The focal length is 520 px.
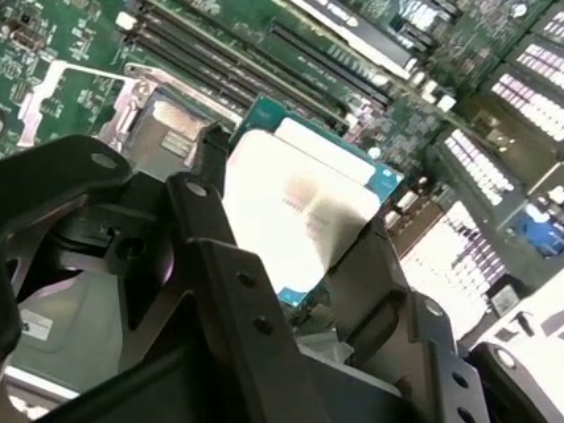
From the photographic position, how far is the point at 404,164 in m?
0.360

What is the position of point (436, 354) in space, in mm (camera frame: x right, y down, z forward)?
(29, 28, 102)

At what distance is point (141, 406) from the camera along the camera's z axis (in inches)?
2.52

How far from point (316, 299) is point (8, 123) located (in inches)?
9.83

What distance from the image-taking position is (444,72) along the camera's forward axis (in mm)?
331

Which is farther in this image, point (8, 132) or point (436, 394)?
point (8, 132)

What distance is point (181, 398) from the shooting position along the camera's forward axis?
6.8 cm

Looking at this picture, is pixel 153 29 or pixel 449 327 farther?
pixel 153 29

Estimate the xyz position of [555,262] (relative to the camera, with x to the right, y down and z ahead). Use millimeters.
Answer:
(121, 23, 241)

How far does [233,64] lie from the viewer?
1.040 ft

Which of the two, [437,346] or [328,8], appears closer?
[437,346]

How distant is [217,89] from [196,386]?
271 millimetres

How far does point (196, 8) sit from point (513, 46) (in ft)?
0.621

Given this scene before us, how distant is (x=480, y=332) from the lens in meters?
0.248

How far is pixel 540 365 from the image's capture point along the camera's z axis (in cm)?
49.9

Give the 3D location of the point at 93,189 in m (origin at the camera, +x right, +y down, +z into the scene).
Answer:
(-0.036, -0.004, 0.097)

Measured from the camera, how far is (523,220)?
0.255 m

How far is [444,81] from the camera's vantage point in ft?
1.094

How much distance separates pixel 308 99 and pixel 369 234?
0.196 meters

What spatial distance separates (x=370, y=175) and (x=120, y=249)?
0.077 meters

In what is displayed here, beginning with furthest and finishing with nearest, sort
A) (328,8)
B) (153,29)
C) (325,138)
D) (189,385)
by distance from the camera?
(153,29)
(328,8)
(325,138)
(189,385)

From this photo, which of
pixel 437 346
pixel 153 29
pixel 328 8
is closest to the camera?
pixel 437 346

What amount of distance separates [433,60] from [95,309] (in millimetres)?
256
